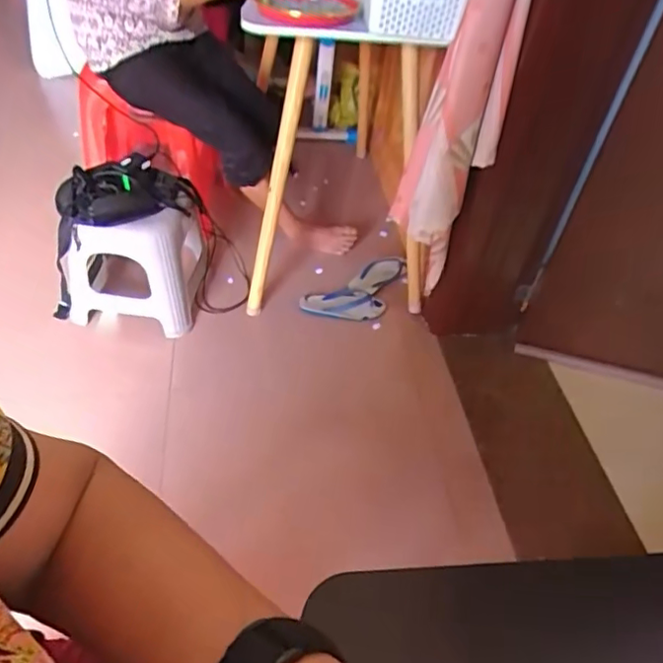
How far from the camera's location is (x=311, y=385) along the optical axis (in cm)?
154.1

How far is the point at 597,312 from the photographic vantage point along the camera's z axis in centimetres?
146.0

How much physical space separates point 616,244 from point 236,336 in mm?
974

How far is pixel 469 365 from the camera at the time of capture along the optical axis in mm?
1490

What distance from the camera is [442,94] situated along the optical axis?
1.106 meters

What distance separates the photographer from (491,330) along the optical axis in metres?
1.636

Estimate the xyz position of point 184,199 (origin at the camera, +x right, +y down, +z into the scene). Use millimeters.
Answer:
(-351, -313, 1341)

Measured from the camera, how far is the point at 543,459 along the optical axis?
1.309 metres

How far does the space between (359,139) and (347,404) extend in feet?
3.873

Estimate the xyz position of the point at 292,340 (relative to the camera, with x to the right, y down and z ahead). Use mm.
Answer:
(-107, 26, 1555)

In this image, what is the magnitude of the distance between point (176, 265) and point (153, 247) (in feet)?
0.270

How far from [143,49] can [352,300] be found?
2.623ft

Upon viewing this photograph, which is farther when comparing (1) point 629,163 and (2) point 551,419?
(2) point 551,419

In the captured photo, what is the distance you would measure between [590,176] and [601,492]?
682 mm

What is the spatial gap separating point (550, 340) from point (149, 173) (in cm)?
113.8

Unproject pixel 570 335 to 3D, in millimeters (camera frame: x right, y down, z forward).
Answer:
(655, 12, 1545)

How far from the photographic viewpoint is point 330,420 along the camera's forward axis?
59.69 inches

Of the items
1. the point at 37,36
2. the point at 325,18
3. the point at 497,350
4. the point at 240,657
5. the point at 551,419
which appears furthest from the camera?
the point at 37,36

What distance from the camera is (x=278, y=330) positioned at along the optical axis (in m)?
1.550

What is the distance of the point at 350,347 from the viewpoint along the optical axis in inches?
60.33

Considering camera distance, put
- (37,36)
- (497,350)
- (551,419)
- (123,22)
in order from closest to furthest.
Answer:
(123,22), (551,419), (497,350), (37,36)

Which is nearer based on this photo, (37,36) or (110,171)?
(110,171)

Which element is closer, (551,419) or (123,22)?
(123,22)
